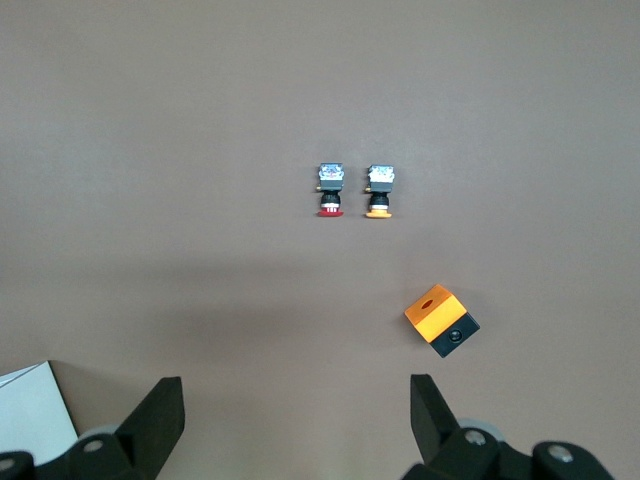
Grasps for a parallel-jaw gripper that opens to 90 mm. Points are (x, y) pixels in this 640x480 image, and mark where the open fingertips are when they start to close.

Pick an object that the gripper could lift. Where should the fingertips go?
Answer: [[314, 190], [348, 190]]

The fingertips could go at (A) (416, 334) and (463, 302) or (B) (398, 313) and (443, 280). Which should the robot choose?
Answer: A

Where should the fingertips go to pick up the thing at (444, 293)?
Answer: [[418, 340], [465, 301]]

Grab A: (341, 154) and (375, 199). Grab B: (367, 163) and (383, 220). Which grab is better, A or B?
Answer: B

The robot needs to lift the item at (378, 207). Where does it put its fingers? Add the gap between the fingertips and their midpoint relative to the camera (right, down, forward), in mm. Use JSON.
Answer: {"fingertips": [[360, 190], [396, 192]], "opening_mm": 56, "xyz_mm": [85, -77, 593]}

